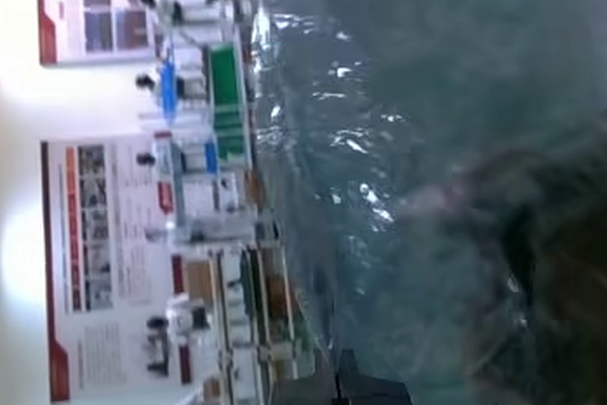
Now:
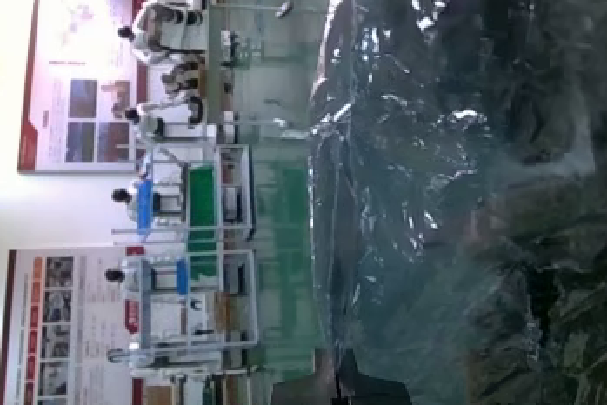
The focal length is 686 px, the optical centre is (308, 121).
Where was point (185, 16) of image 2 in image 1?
out of view
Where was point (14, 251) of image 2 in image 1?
[46, 142]
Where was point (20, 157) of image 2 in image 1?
[40, 50]
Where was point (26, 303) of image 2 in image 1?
[63, 191]
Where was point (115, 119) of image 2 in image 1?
[131, 5]
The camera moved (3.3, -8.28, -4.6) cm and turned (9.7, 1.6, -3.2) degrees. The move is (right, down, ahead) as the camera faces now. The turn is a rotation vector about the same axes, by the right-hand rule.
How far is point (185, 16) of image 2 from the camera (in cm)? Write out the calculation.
Match in image 1: out of view, so can't triangulate
Estimated depth ~ 558.9 cm
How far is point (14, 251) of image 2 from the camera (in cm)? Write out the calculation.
Match in image 1: (46, 142)
Lens distortion: small
With the camera's turn undone = (46, 142) rotated by (-9.7, -1.6, 3.2) degrees = (15, 245)
Parallax in y = 245 - 251 = -6 px, too small to triangulate
Estimated depth ~ 711.0 cm
